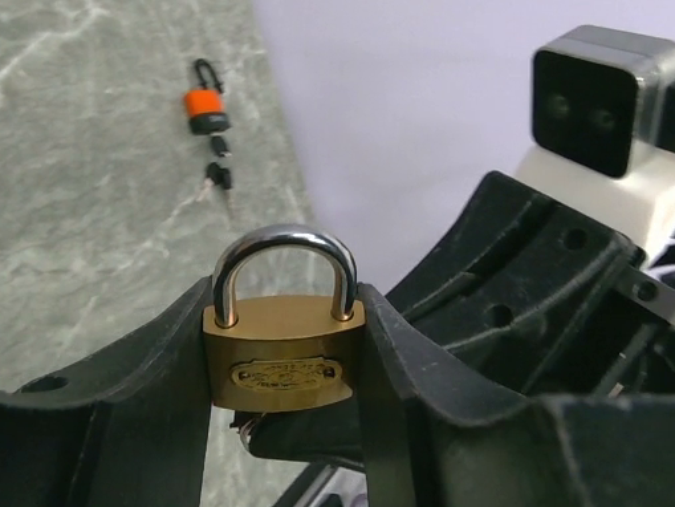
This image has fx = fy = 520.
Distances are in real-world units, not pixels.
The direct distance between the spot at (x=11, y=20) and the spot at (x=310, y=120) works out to 39.4 cm.
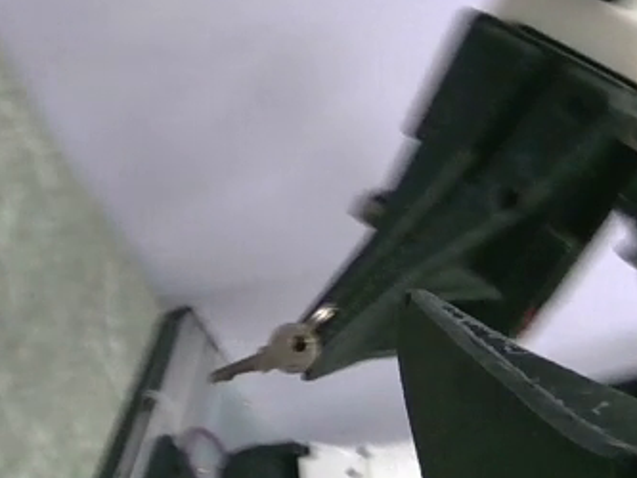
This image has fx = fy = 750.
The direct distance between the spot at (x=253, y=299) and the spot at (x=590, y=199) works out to 60.5 cm.
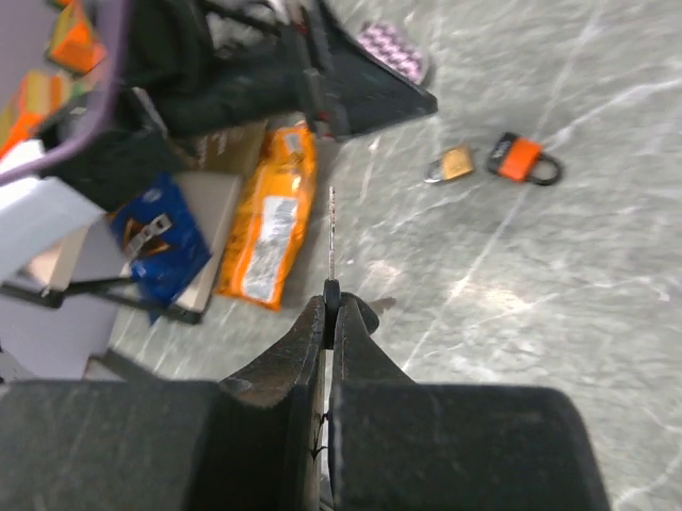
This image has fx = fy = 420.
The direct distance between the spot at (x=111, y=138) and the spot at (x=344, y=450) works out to 31.0 cm.
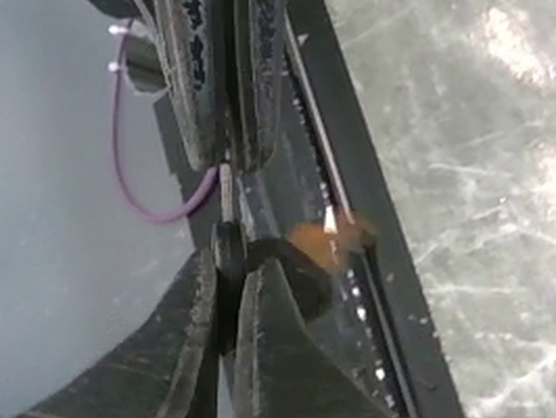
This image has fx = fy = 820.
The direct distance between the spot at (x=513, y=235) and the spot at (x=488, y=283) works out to 3.0 cm.
